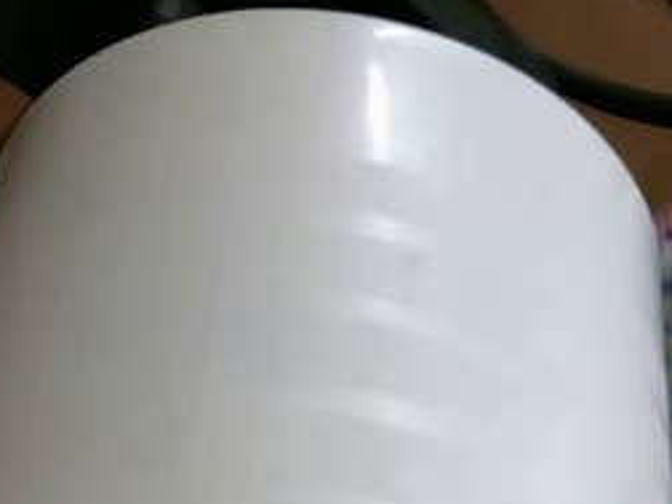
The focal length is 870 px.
Camera-to-point at x=649, y=337 range? Answer: About 8.3 centimetres
The point at x=254, y=284 — depth? Answer: About 6.0 centimetres
How far from the camera would you say the point at x=532, y=353 is? Answer: About 6.7 centimetres
depth of the point at x=505, y=158 Answer: About 7.5 centimetres
The point at x=433, y=6 and the point at x=617, y=278: which one is nearer to the camera? Answer: The point at x=617, y=278
How far back from the lens is the point at x=585, y=278? Answer: About 7.6 centimetres
